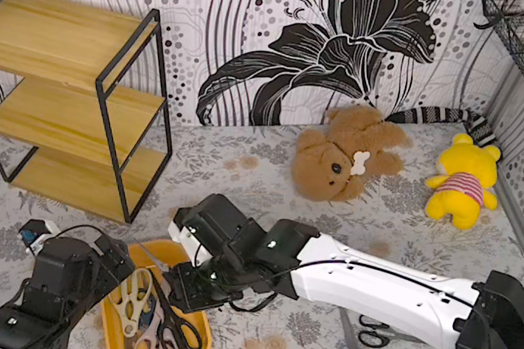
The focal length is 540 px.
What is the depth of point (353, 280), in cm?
54.6
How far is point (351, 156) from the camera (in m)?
1.061
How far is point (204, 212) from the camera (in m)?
0.650
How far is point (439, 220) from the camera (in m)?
1.070
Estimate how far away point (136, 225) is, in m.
1.071
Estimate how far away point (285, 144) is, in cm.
121.1
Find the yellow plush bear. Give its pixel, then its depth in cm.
(469, 171), 105.1 cm
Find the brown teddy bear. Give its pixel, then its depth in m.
(333, 164), 1.033 m
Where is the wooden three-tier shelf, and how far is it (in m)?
(60, 88), 0.813 m
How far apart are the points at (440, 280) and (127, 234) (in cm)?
66.6
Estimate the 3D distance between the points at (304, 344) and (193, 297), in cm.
28.6
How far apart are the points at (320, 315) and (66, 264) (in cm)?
51.2
